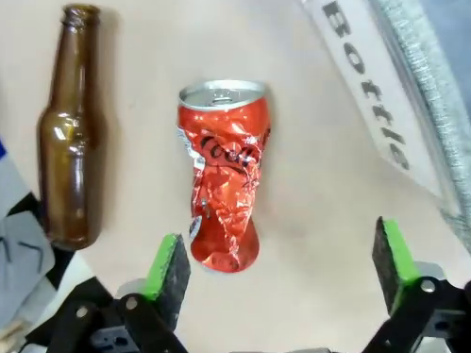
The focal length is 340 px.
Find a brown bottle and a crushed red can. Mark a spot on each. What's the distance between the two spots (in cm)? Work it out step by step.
Brown bottle: at (69, 135), depth ≈ 21.6 cm
Crushed red can: at (222, 114), depth ≈ 17.7 cm
Gap across the image ≈ 10.3 cm
Depth gap = 21.6 - 17.7 = 3.9 cm
Total distance = √(gap across the image² + depth gap²) = √(10.3² + 3.9²) = 11.0 cm
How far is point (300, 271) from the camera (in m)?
0.260
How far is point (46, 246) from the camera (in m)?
0.916
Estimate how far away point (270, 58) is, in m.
0.204
